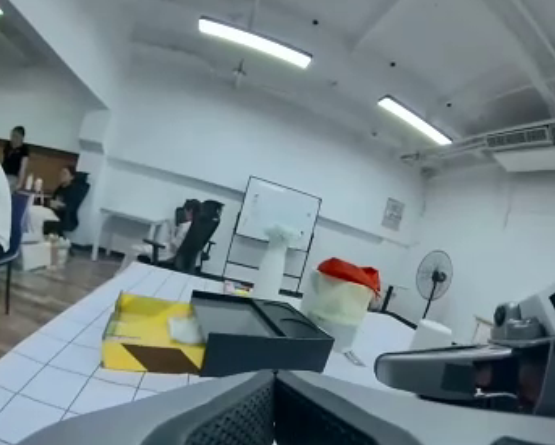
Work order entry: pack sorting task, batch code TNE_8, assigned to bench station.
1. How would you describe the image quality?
Slightly soft, with wide-angle distortion.
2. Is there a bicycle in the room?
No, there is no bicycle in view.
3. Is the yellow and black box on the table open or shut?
The yellow and black box is open.
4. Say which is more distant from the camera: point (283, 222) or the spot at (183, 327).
Point (283, 222)
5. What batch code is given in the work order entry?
The batch code is TNE_8.
